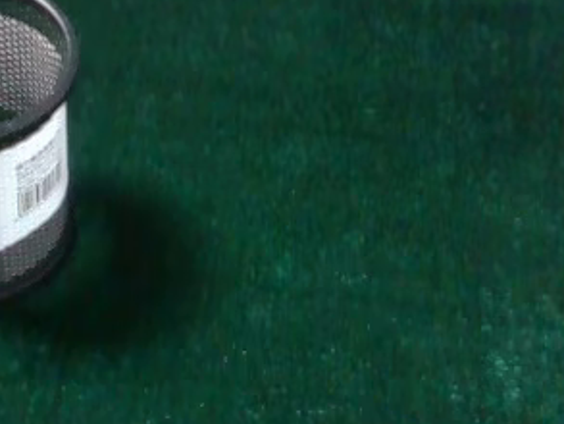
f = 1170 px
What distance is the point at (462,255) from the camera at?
~0.495 metres
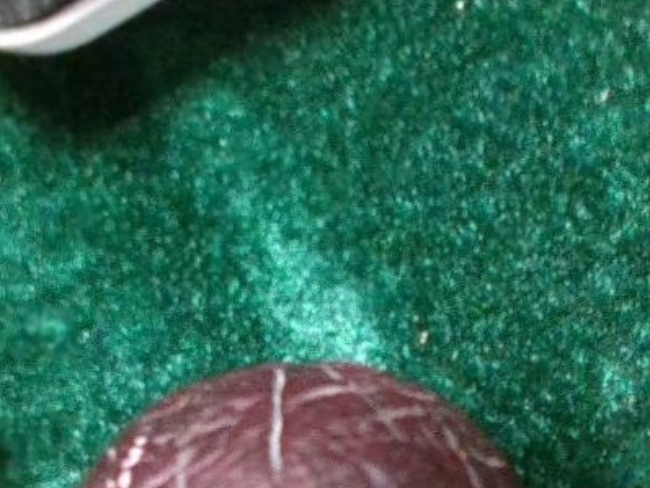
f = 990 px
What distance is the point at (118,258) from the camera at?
~0.130 metres
